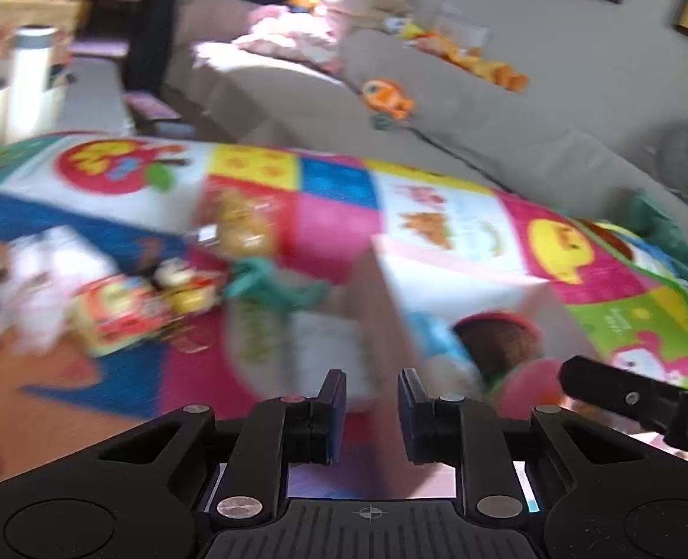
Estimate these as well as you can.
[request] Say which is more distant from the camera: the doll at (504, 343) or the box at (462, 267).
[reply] box
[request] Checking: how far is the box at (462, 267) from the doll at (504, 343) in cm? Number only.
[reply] 9.1
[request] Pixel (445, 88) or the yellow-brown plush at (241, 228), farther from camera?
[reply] pixel (445, 88)
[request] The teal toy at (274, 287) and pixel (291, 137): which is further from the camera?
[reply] pixel (291, 137)
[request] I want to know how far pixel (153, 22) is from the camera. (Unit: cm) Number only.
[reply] 177.0
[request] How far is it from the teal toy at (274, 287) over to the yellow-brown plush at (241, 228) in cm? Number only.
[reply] 5.9
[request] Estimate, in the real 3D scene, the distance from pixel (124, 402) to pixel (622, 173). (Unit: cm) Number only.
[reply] 121.6
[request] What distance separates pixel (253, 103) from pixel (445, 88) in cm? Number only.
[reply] 68.1
